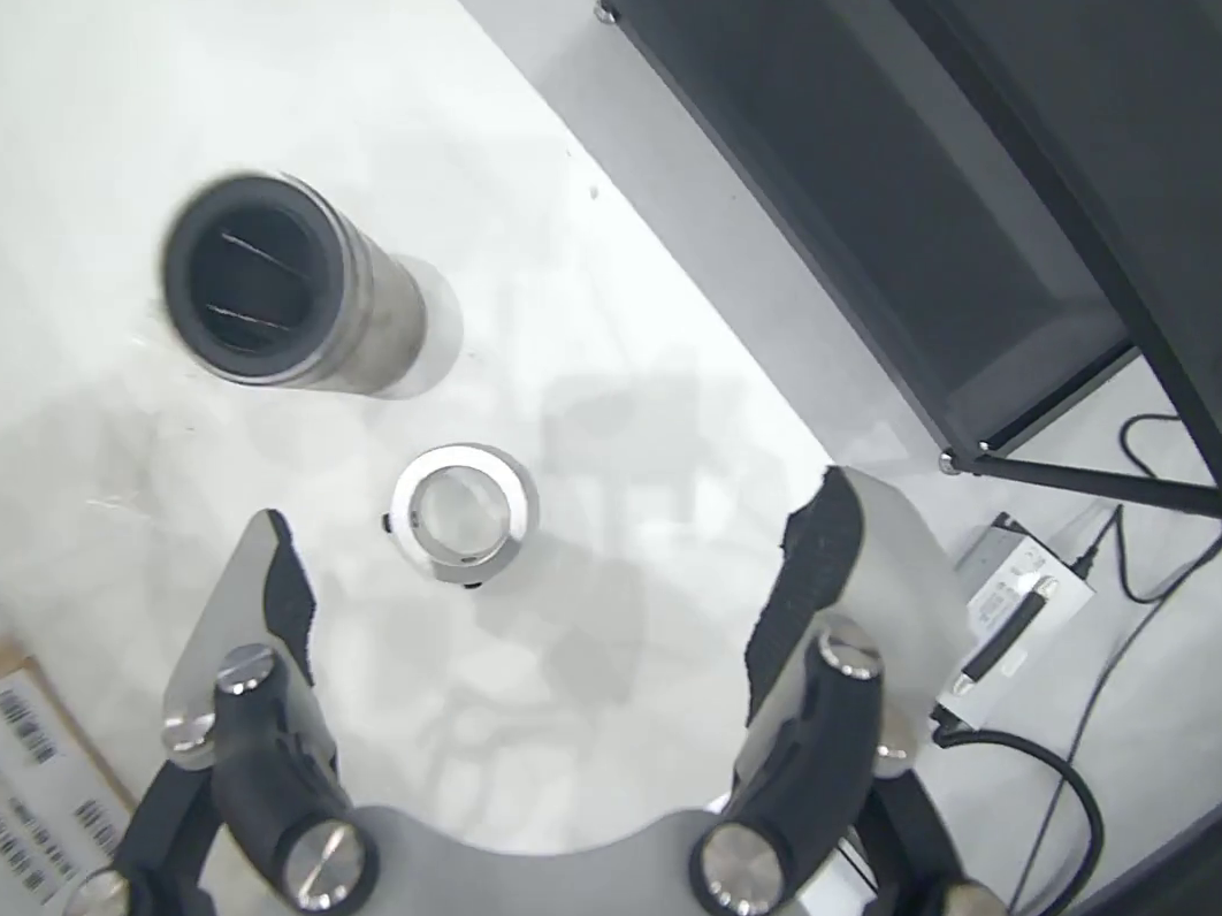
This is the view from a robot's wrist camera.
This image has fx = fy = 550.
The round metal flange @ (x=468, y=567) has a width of 48mm.
